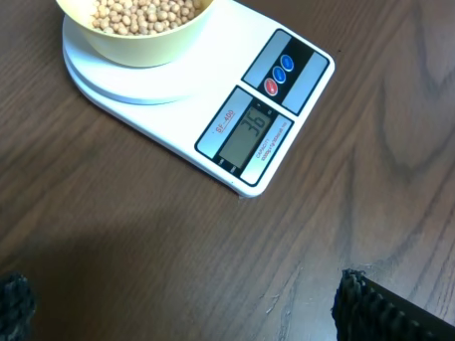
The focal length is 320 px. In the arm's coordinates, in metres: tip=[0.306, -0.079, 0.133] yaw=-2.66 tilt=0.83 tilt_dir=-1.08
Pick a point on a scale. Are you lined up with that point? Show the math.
Scale: at (195, 113)
Going straight down, the gripper lands at: (186, 301)
Gap right in the picture ≈ 0.006 m
Gap up in the picture ≈ 0.135 m
Picture right, in the arm's axes = (cos(yaw), sin(yaw)) = (cos(-2.66), sin(-2.66)) = (-0.886, -0.463)
Picture up, in the arm's axes = (-sin(yaw), cos(yaw)) = (0.463, -0.886)
Move = gap right * picture right + gap up * picture up = 0.006 * (-0.886, -0.463) + 0.135 * (0.463, -0.886) = (0.057, -0.122) m
Target = tip + move = (0.306, -0.079) + (0.057, -0.122) = (0.363, -0.201) m
Distance to move = sqrt(0.057^2 + (-0.122)^2) = 0.135 m
Lined up (within 0.02 m)? 0.135 >= 0.02, so no
